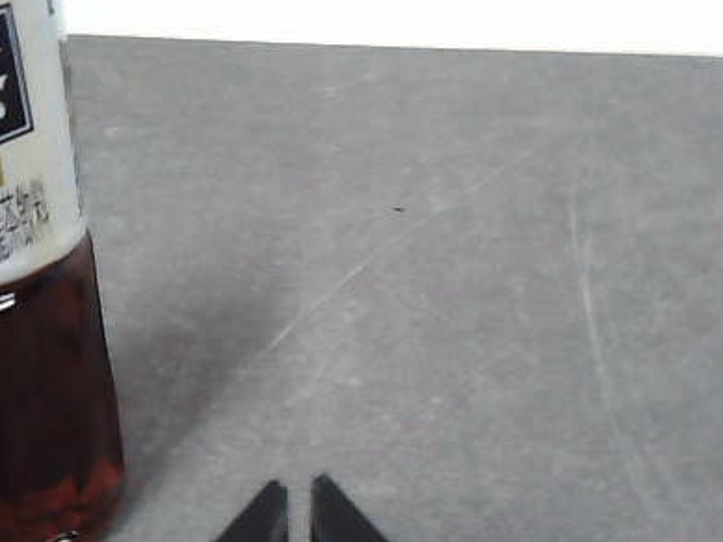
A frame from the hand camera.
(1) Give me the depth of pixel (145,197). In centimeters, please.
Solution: 44.5 cm from the camera.
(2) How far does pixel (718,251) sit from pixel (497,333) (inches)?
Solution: Around 5.7 in.
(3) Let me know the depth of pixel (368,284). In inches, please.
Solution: The depth is 15.3 in.
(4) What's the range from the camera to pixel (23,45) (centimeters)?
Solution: About 16.9 cm from the camera.
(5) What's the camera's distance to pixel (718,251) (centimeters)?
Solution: 43.9 cm from the camera.
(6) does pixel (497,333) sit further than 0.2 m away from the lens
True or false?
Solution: True.
